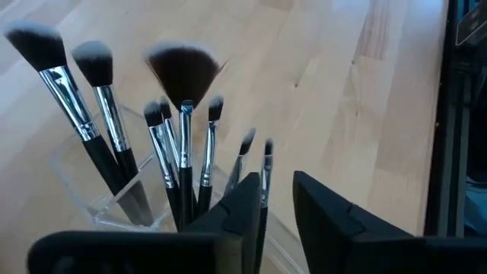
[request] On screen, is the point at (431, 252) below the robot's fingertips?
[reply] Yes
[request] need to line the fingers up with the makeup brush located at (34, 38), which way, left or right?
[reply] Left
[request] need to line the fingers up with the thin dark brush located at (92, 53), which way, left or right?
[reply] Left
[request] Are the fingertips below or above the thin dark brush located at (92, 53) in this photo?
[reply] Below
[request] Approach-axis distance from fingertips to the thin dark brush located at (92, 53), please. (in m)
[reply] 0.058 m
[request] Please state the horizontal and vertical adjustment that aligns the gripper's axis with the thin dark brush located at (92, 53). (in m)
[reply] 0.102 m left / 0.054 m up
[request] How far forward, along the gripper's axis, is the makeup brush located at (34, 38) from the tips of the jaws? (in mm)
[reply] 45 mm
